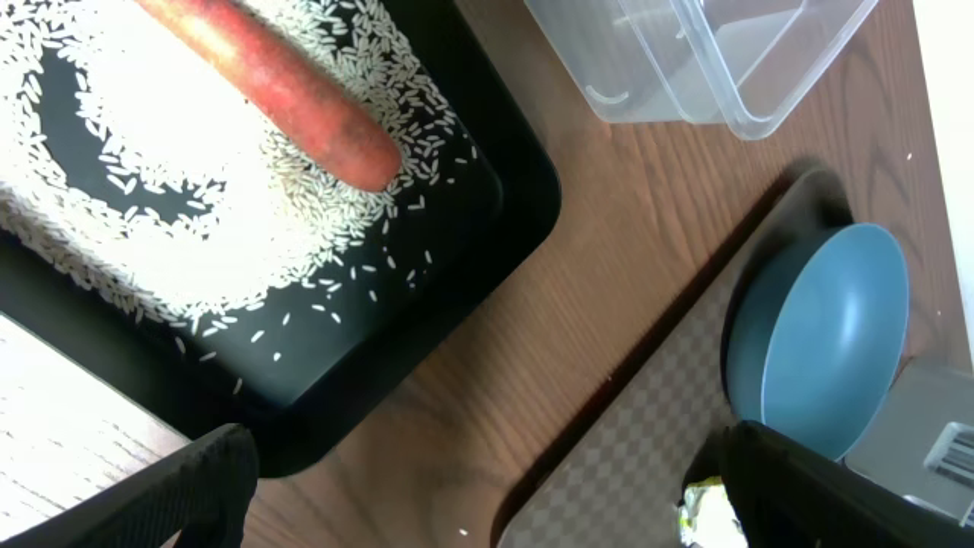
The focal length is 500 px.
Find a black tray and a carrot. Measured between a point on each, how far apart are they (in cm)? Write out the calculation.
Black tray: at (302, 408), depth ~ 23.1 cm
Carrot: at (332, 130), depth ~ 19.1 cm
Gap in the image plane ~ 12.2 cm
Depth gap = 23.1 - 19.1 = 4.0 cm
Straight-line distance = sqrt(gap in the image plane**2 + depth gap**2) = sqrt(12.2**2 + 4.0**2) = 12.8 cm
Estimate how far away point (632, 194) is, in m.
0.314
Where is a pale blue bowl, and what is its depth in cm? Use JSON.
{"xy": [819, 320], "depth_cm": 43.0}
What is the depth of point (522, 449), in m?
0.311
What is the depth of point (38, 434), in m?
0.192
